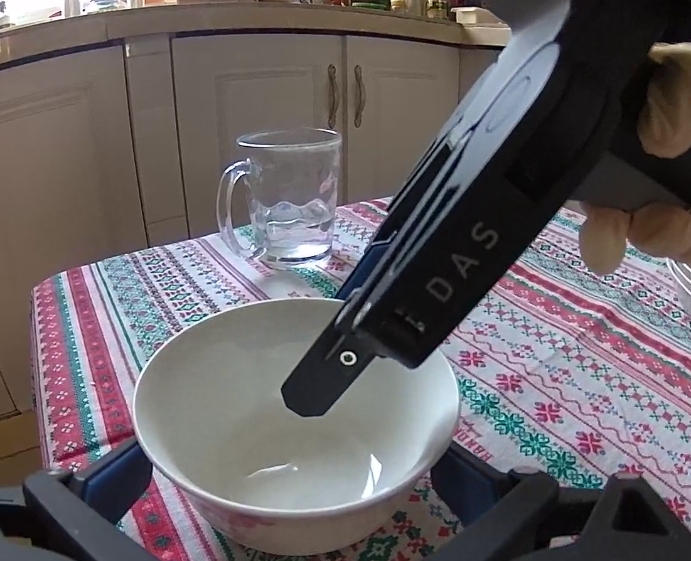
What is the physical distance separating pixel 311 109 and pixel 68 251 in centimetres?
56.9

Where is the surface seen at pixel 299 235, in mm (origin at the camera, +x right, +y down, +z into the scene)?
(-34, -33, 345)

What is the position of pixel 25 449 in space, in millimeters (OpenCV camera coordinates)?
(-698, 358, 799)

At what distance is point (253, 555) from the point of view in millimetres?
142

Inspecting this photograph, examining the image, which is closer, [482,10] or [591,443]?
[591,443]

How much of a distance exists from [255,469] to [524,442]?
12.2 cm

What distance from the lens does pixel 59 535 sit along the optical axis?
6.3 cm

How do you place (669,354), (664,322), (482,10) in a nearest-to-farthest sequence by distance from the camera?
(669,354), (664,322), (482,10)

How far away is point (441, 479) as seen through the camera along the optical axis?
122 millimetres

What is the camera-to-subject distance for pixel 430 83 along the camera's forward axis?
1.10m

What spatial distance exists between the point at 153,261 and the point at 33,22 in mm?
1096

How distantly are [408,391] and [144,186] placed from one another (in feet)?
2.57

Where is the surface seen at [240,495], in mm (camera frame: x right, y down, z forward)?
(-37, 77, 153)

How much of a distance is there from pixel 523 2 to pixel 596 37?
4.4cm

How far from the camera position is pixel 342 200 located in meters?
1.09

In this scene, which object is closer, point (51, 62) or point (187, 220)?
point (51, 62)

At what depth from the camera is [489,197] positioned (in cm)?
8.7

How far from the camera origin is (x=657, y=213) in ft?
0.37

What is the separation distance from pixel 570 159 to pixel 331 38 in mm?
967

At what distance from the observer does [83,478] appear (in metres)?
0.09

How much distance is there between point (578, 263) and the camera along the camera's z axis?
38.3 centimetres

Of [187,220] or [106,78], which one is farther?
[187,220]

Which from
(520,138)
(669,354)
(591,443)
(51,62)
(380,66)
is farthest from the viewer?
(380,66)
